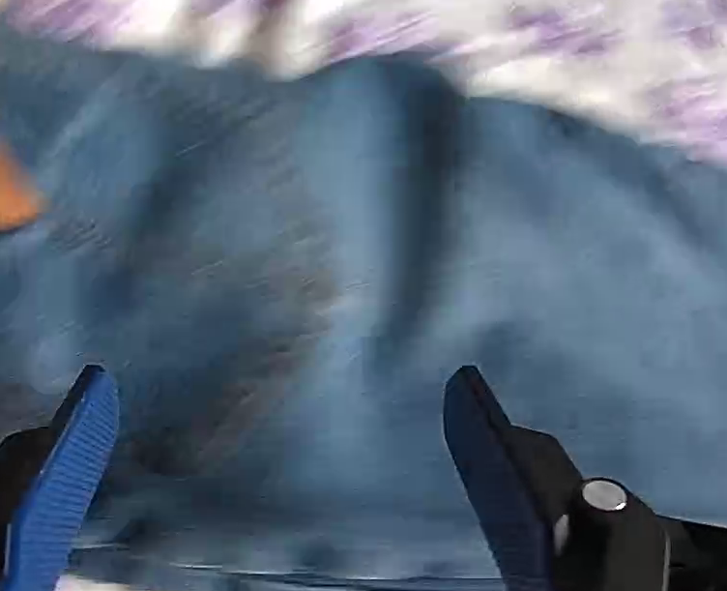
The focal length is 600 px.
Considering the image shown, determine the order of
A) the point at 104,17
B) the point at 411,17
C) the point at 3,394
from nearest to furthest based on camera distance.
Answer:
1. the point at 3,394
2. the point at 104,17
3. the point at 411,17

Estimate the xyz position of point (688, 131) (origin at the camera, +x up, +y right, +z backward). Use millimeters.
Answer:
(74, 161, -251)

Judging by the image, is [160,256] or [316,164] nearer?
[160,256]

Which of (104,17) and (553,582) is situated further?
(104,17)

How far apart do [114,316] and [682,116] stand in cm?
26.6

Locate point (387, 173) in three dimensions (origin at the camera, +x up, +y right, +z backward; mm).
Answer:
(36, 7, -172)

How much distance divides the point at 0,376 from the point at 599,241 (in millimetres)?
176

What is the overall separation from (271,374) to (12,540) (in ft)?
0.272

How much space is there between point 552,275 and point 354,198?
0.064m

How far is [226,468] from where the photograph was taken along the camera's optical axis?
0.438 feet

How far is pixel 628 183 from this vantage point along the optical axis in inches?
7.61

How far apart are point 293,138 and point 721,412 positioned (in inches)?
6.59

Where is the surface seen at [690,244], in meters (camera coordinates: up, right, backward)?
(0.015, 0.117, -0.188)

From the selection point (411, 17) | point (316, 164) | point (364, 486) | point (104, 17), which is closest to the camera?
point (364, 486)

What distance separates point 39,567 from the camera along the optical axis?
2.66 inches

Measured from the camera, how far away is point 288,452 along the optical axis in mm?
138

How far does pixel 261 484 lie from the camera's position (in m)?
0.135

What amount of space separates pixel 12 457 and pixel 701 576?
103 mm

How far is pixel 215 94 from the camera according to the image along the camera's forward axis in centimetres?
16.4

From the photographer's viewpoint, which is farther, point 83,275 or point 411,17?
point 411,17

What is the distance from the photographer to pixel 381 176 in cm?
17.1

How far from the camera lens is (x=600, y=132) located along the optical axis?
0.208 m

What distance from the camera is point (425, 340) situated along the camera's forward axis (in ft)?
0.515
